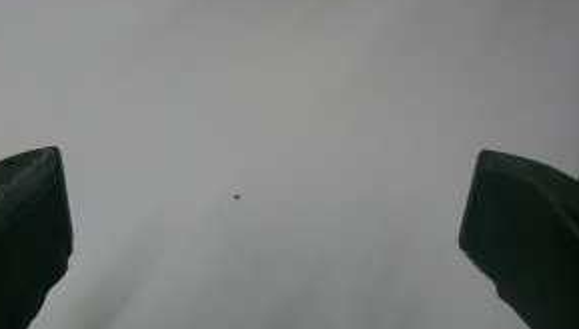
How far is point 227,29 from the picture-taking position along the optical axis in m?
0.275

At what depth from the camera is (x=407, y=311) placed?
0.145 m

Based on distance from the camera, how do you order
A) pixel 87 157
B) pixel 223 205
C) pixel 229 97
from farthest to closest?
pixel 229 97 > pixel 87 157 > pixel 223 205

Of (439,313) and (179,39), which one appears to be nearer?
(439,313)

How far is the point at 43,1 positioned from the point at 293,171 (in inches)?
10.25

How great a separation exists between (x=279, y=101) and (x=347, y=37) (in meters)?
0.070

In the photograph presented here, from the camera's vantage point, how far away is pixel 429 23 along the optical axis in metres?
0.271

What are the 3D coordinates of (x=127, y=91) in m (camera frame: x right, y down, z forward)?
(-0.089, -0.040, 0.232)

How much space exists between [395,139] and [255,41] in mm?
111

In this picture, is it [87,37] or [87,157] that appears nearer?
[87,157]

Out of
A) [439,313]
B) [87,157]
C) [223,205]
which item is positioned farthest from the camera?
[87,157]

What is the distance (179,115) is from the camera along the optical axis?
217mm

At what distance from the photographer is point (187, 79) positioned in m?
0.238

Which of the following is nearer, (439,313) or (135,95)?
(439,313)

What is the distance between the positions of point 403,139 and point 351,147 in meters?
0.024

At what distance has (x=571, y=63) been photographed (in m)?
0.239

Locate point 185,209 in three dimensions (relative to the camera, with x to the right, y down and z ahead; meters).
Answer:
(-0.043, 0.018, 0.174)

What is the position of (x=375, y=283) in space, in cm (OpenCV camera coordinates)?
(2.9, 4.1, 15.2)

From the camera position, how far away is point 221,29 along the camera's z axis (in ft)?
0.902

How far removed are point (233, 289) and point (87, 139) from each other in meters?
0.113

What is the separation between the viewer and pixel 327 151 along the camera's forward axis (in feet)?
0.645

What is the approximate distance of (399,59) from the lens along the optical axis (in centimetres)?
24.5
